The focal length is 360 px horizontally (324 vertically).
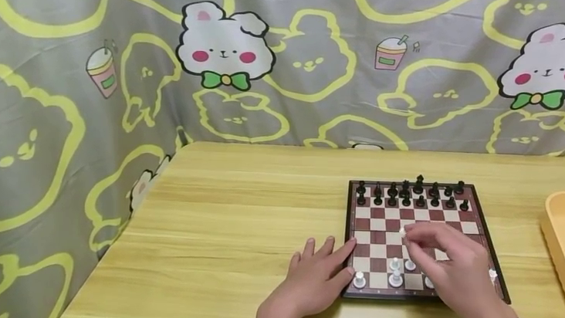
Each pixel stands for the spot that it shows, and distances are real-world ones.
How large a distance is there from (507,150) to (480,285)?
45.6 centimetres

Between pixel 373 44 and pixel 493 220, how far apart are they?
16.02 inches

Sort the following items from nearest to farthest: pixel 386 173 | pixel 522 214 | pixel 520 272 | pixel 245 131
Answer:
pixel 520 272 → pixel 522 214 → pixel 386 173 → pixel 245 131

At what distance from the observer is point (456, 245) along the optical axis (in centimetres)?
39.4

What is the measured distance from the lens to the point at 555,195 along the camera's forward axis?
0.522 metres

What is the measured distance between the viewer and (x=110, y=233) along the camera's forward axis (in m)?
0.676

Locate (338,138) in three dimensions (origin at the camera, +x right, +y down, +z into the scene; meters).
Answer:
(0.123, -0.049, 0.779)

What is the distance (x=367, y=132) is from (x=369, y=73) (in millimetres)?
157

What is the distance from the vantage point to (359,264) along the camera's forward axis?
1.833ft

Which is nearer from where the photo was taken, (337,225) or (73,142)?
(73,142)

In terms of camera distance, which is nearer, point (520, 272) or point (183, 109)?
point (520, 272)

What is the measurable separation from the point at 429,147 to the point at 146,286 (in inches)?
22.95

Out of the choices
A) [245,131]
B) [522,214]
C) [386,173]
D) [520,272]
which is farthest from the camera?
[245,131]

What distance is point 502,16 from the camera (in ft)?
1.692

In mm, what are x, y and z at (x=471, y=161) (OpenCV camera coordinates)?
(406, 9, 724)

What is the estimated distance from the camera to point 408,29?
0.570 metres

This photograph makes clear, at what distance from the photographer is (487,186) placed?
657 mm

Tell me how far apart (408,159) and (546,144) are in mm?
294

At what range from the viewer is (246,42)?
2.120 feet

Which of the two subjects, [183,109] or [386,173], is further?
[183,109]

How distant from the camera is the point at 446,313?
0.493m

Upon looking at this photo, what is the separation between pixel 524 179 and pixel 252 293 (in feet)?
1.838

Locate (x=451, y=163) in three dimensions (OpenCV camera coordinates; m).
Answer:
(0.362, 0.013, 0.729)
